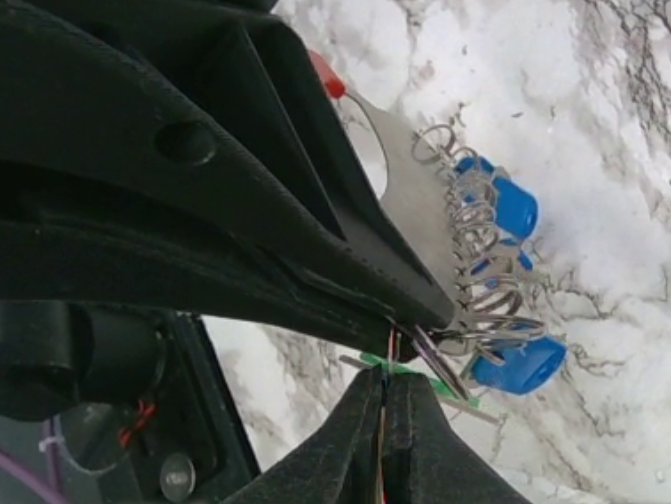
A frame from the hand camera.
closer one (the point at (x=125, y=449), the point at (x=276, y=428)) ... the point at (x=276, y=428)
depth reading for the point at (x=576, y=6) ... 36 centimetres
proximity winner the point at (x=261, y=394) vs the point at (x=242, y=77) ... the point at (x=242, y=77)
